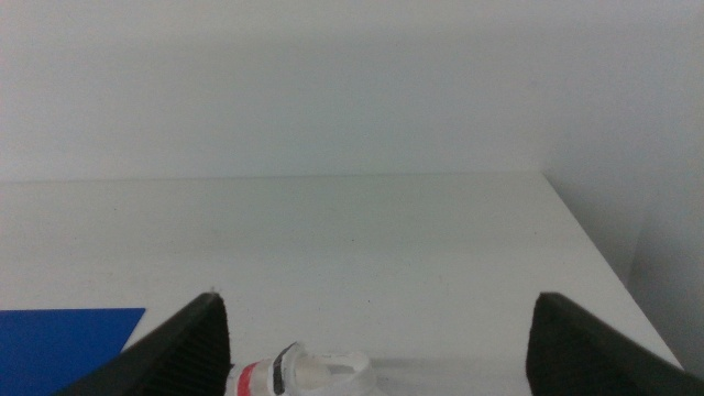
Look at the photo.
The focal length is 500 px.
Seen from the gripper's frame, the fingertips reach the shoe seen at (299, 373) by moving 3.4 centimeters left, 11.1 centimeters down and 12.1 centimeters forward.
